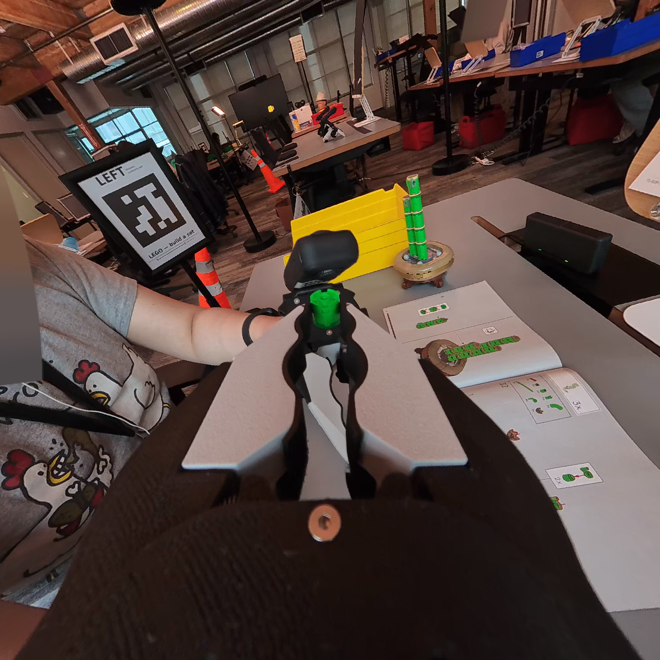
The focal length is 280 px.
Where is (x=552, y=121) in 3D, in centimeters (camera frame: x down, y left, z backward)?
(-223.2, -238.3, -296.9)

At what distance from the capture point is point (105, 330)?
419 mm

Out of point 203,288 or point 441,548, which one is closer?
point 441,548

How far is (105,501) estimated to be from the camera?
5.7 centimetres

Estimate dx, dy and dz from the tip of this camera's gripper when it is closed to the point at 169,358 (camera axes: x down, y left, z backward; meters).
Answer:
(0.217, 1.133, -1.810)

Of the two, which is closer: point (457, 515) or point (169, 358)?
point (457, 515)

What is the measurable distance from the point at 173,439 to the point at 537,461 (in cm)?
31.6

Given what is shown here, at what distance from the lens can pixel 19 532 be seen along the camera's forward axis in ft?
0.855

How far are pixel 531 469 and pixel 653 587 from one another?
0.843ft

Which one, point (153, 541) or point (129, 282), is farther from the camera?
point (129, 282)

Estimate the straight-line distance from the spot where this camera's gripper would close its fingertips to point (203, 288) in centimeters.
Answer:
96.6

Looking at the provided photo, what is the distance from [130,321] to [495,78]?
348.4 centimetres

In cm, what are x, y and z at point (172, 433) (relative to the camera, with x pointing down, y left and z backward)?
(2.6, 4.0, -7.1)

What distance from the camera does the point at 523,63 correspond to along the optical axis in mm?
2074

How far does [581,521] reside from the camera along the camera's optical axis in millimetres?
221

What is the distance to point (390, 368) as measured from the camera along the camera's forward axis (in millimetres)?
91

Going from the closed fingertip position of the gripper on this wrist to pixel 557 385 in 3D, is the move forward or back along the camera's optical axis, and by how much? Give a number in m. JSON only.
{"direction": "forward", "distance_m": 0.141}

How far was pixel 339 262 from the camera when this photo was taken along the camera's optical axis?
19.0 cm

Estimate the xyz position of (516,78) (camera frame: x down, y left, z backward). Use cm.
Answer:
(-198.0, -146.9, -217.8)

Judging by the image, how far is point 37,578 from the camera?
0.284 meters

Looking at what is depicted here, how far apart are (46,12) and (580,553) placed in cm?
747.3

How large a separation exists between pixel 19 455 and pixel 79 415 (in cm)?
5.8

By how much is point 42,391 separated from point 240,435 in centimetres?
39.1

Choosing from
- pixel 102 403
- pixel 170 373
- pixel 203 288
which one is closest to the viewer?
pixel 102 403

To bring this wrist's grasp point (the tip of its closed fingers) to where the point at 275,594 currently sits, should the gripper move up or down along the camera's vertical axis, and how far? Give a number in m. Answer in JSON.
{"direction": "down", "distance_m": 0.053}

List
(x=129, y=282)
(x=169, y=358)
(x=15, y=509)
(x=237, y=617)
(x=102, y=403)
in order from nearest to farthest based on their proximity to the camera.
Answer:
1. (x=237, y=617)
2. (x=15, y=509)
3. (x=102, y=403)
4. (x=129, y=282)
5. (x=169, y=358)

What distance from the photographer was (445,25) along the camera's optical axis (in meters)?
2.326
